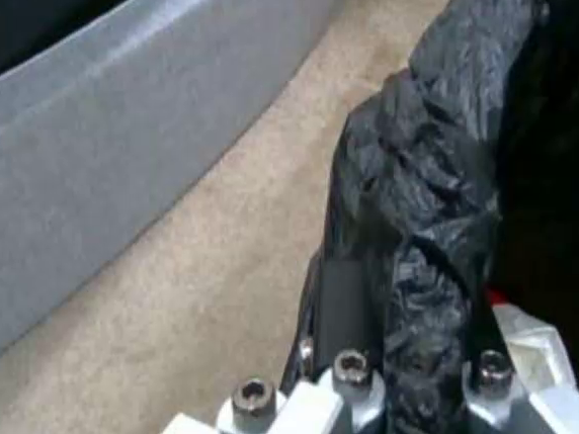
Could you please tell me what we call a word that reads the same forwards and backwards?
A palindrome
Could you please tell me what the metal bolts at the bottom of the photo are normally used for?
Fastening parts together
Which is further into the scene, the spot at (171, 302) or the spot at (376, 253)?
The spot at (171, 302)
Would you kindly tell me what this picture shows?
A gripper with metal bolts is at a crinkled black plastic bag above a beige carpeted floor, with a curved grey object to the left.
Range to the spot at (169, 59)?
53.6 cm
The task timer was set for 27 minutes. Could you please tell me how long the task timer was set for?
27 minutes
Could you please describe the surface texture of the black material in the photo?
Wrinkled and shiny
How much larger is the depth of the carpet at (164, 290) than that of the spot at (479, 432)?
46.6 cm
